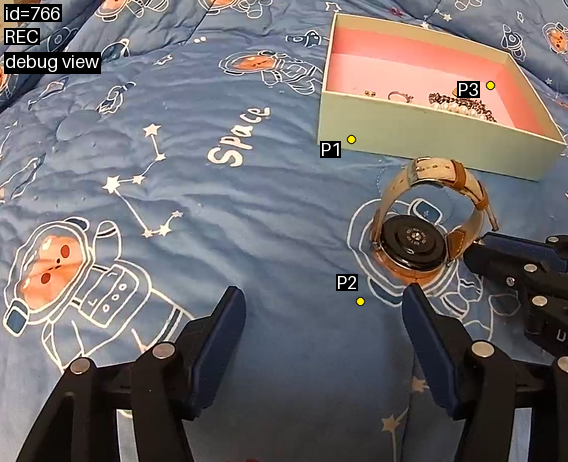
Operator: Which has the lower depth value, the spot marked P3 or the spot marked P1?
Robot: the spot marked P1
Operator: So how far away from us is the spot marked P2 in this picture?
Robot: 13.8 cm
